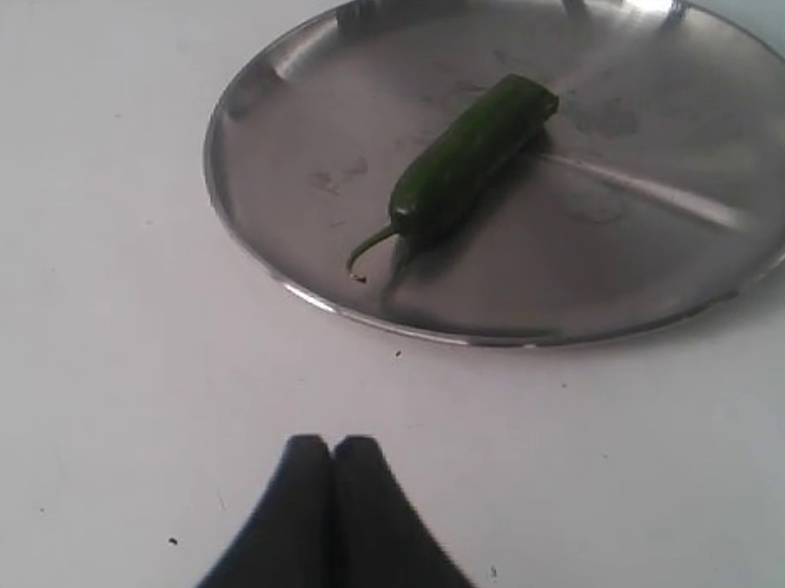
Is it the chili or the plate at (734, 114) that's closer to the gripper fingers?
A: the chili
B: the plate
A
